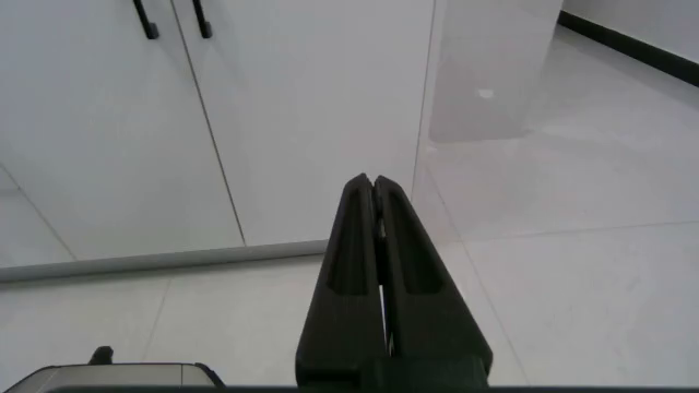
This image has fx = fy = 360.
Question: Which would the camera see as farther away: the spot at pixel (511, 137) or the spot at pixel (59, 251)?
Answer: spot at pixel (511, 137)

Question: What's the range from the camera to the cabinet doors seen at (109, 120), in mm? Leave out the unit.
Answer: 607

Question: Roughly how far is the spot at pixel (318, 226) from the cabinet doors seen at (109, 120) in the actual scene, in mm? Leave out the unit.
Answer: 443

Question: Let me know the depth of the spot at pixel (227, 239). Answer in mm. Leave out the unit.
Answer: 812

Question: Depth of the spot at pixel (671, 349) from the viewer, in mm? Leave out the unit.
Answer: 704

